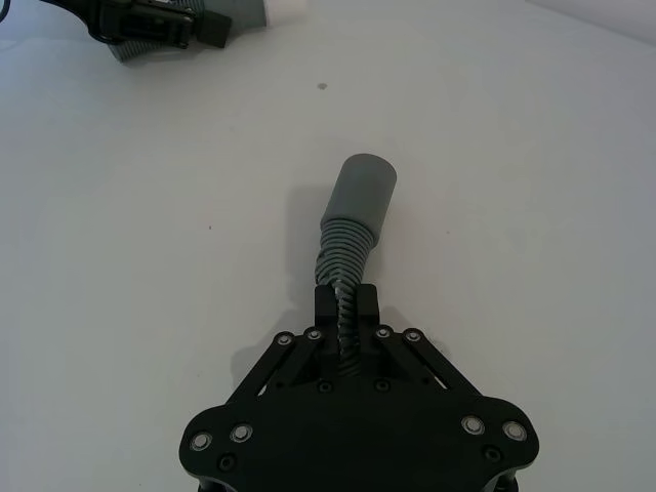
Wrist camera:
Q1. Given the spot at 365,309 and the spot at 63,204, return the one closer to the camera.
A1. The spot at 365,309.

Q2. camera to the dark cuff near 361,196 distance pls
I need it in centimeters.
A2. 18.5 cm.

Q3. What depth does the camera see the spot at 379,120 at? I need it in centimeters.
A3. 24.4 cm.

Q4. Does the camera see the spot at 501,188 from a shorter distance than the long hose near 343,251? (yes/no)
A4. No.

